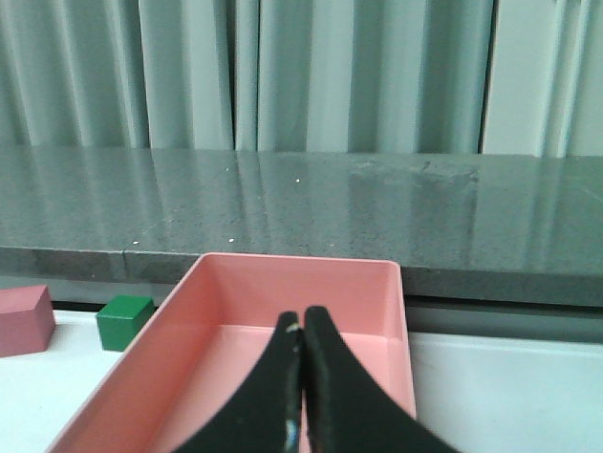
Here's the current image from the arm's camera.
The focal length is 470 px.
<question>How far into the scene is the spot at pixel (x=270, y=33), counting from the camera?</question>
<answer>Its depth is about 1078 mm.</answer>
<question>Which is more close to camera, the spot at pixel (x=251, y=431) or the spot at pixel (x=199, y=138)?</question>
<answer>The closer one is the spot at pixel (x=251, y=431).</answer>
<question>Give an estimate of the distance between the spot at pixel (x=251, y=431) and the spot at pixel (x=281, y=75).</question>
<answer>Looks like 1145 mm.</answer>
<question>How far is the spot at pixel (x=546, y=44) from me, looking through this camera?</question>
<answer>Somewhere near 1006 mm.</answer>
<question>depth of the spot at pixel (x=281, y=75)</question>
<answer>It's 1140 mm away.</answer>
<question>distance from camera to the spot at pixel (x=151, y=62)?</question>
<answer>Roughly 1156 mm from the viewpoint.</answer>
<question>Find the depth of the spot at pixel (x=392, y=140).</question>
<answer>About 1179 mm.</answer>
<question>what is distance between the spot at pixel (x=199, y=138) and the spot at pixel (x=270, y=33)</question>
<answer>Looks like 319 mm.</answer>
